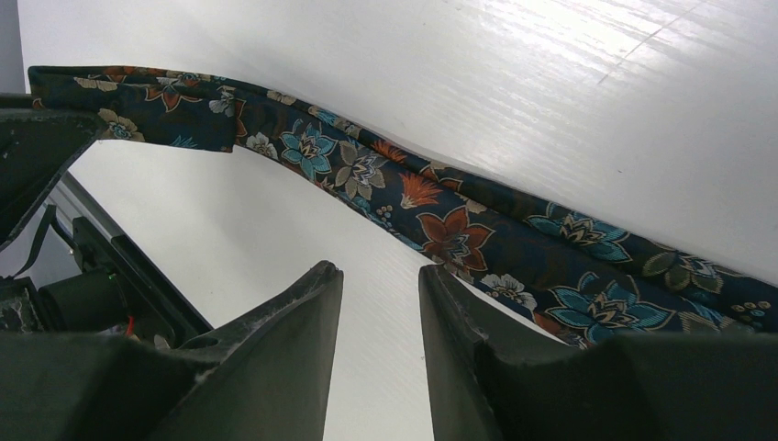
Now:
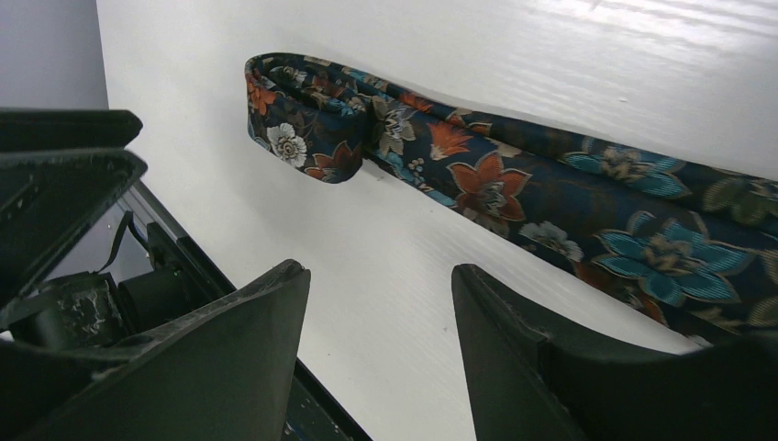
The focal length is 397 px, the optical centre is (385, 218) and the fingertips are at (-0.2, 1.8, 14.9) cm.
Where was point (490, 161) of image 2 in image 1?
[458, 214]
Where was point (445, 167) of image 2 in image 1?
[414, 216]
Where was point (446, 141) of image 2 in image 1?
[417, 192]
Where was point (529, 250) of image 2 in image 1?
[491, 295]
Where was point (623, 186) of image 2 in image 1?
[577, 249]
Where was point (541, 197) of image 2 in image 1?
[503, 251]
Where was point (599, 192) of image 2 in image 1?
[555, 252]
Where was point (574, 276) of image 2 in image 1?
[531, 321]
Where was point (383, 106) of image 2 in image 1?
[352, 151]
